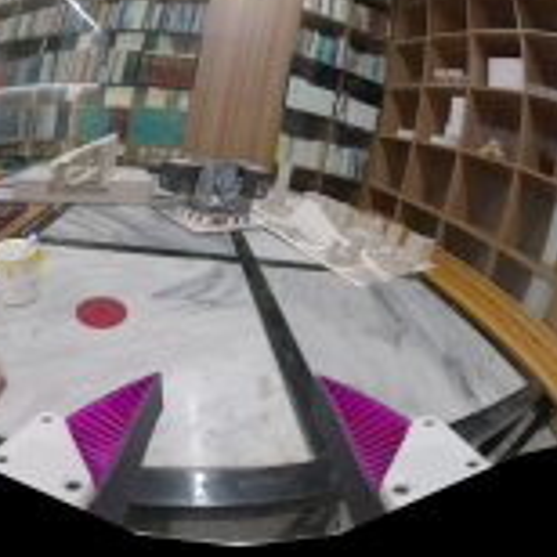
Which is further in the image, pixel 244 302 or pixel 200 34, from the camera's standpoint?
pixel 200 34

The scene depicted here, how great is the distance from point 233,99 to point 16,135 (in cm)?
193.4

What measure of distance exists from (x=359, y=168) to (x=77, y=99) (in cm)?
256.2

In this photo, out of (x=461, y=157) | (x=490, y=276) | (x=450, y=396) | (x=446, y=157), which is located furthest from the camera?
(x=446, y=157)

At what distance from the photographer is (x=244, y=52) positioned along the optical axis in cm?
200.4

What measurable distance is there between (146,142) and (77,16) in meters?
1.393

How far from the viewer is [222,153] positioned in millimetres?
2339

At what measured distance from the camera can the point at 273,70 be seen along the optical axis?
6.972ft

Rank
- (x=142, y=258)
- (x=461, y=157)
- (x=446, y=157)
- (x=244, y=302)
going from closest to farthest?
1. (x=244, y=302)
2. (x=142, y=258)
3. (x=461, y=157)
4. (x=446, y=157)

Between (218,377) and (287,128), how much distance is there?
111.46 inches

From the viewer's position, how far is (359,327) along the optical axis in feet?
2.067

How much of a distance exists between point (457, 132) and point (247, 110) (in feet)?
5.266

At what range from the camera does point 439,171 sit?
231.7 cm

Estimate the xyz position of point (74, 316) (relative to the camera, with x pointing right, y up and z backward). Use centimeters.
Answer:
(-32.8, -6.7, -43.4)

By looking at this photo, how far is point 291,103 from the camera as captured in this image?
2286mm

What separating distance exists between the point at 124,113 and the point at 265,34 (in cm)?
131.0

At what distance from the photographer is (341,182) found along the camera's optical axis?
10.226ft

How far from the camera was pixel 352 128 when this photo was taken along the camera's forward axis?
110.96 inches

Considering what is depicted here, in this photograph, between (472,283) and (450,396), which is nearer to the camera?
(450,396)

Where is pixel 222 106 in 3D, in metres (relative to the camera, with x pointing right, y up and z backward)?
(-0.406, 1.332, -2.171)

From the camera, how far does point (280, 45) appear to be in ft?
6.674

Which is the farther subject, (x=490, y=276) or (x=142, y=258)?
(x=490, y=276)

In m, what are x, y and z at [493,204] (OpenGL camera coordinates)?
(1.651, 0.515, -1.914)
